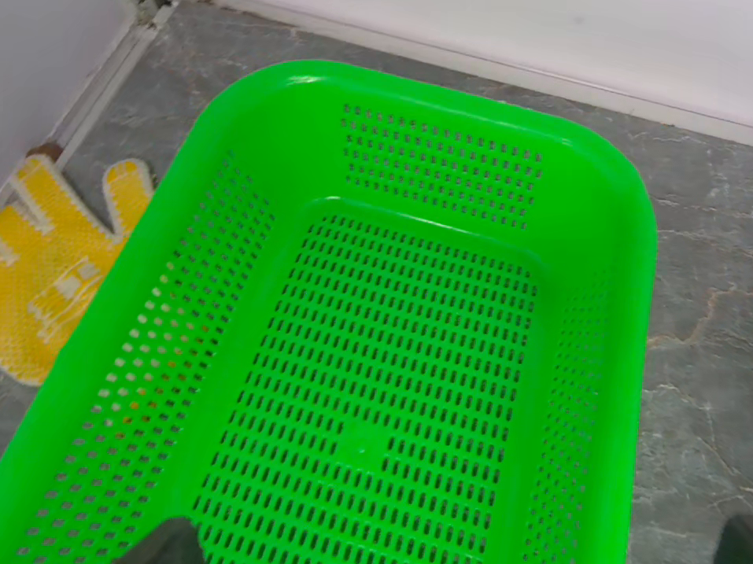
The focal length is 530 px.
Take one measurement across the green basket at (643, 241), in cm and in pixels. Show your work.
Real span ≈ 26.5 cm
Edge pixels: (39, 389), (635, 447)
Span in the image = √((635 − 39)² + (447 − 389)²) = 599 px
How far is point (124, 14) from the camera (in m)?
0.502
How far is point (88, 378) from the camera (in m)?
0.237
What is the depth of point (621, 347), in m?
0.259
